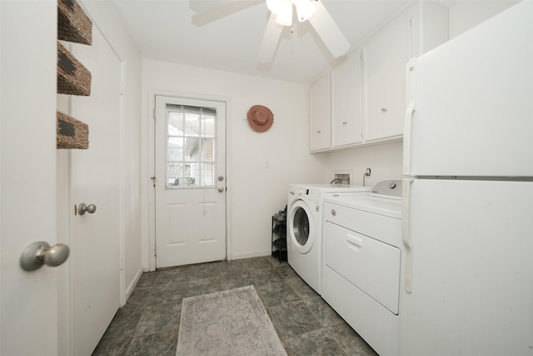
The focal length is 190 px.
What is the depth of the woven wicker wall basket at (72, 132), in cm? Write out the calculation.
Edge pixels: (59, 111), (59, 149)
Real size ≈ 14.7 cm
Size in the image = 149 − 111 = 38 px
Distance = focal length × real size ÷ size in the image = 190 × 14.7 ÷ 38 = 73.5 cm
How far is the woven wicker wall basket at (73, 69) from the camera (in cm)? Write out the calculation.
Edge pixels: (59, 42), (59, 93)
Real size ≈ 19.6 cm
Size in the image = 93 − 42 = 51 px
Distance = focal length × real size ÷ size in the image = 190 × 19.6 ÷ 51 = 73.0 cm
